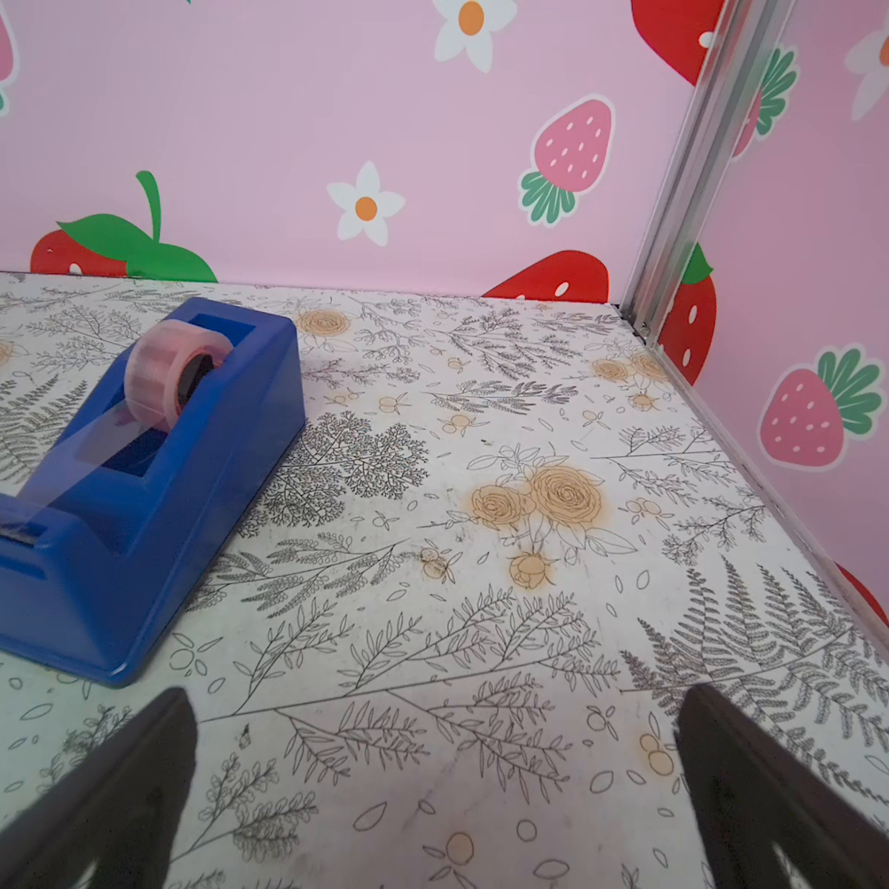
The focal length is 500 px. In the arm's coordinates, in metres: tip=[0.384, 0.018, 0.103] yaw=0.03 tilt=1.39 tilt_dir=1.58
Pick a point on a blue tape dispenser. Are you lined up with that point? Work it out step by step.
Blue tape dispenser: pixel (120, 493)
Where the gripper would land if lowered vertically: (399, 874)
Error right in the picture ~ -0.108 m
Error up in the picture ~ 0.087 m
Picture right, in the arm's axes = (cos(yaw), sin(yaw)) = (cos(0.03), sin(0.03)) = (1.000, 0.030)
Picture up, in the arm's axes = (-sin(yaw), cos(yaw)) = (-0.030, 1.000)
Move = error right * picture right + error up * picture up = -0.108 * (1.000, 0.030) + 0.087 * (-0.030, 1.000) = (-0.111, 0.084) m
Goal = tip + move = (0.384, 0.018) + (-0.111, 0.084) = (0.273, 0.102) m
Length of the move = sqrt((-0.111)**2 + 0.084**2) = 0.139 m
Lined up (within 0.02 m)? 0.139 >= 0.02, so no
